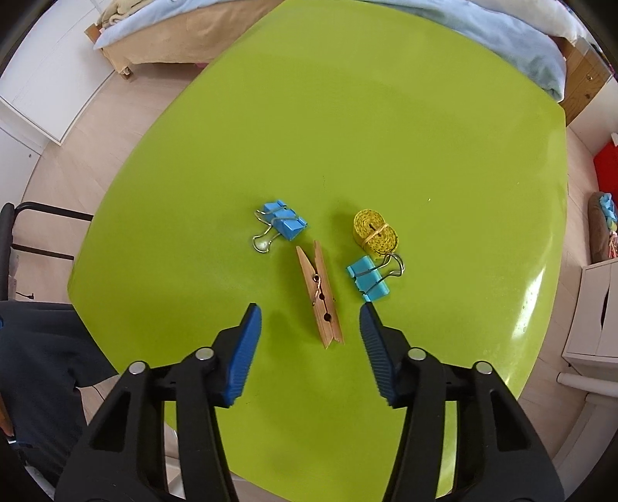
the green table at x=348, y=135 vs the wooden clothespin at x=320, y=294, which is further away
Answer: the green table
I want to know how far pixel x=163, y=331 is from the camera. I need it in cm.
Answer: 14.3 cm
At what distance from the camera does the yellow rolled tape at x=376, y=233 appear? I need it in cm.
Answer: 13.0 cm
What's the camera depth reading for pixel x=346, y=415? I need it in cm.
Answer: 12.3 cm
